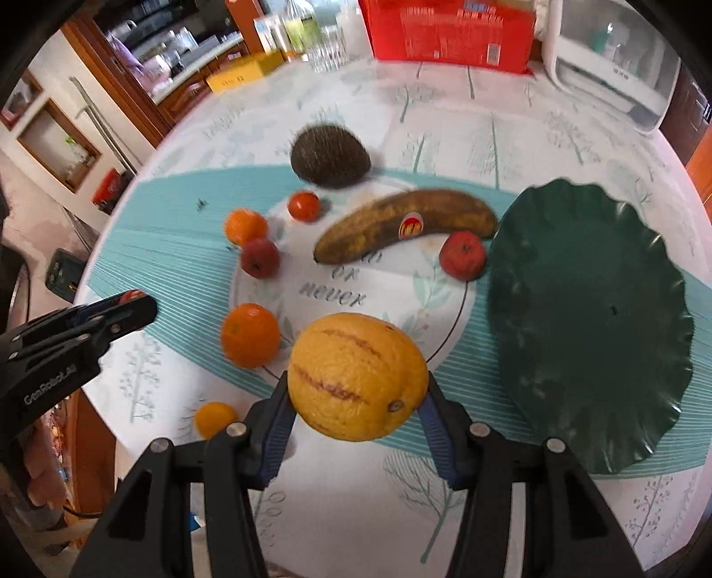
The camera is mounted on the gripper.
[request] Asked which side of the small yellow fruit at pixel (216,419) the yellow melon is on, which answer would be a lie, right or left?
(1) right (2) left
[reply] 2
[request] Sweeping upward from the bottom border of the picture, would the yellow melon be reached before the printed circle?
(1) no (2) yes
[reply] 2
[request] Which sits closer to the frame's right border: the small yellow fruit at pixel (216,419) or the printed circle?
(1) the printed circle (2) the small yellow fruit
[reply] 1
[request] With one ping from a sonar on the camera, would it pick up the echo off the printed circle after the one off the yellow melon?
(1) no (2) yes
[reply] 2
